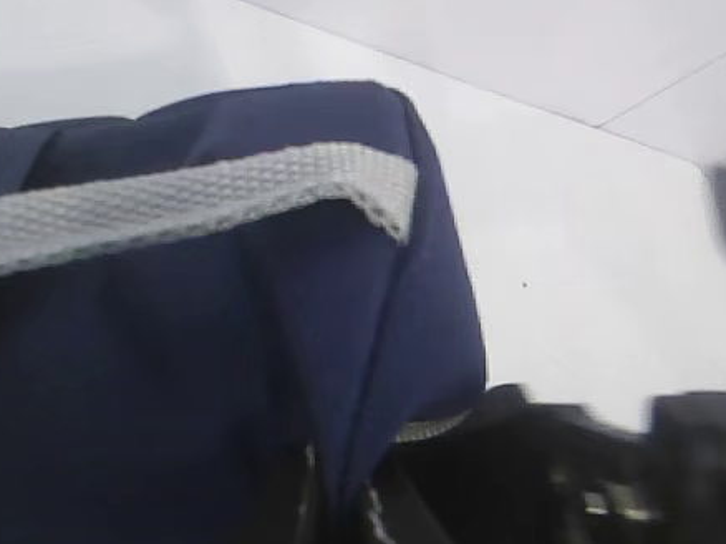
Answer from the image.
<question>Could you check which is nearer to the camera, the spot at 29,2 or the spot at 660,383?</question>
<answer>The spot at 29,2 is closer.</answer>
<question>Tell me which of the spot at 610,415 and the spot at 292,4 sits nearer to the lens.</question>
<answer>The spot at 292,4.</answer>
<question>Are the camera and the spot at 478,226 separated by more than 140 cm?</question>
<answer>No</answer>
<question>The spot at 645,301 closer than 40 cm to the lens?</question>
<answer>No</answer>
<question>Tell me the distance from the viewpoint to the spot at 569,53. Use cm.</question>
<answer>I'd estimate 65.4 cm.</answer>
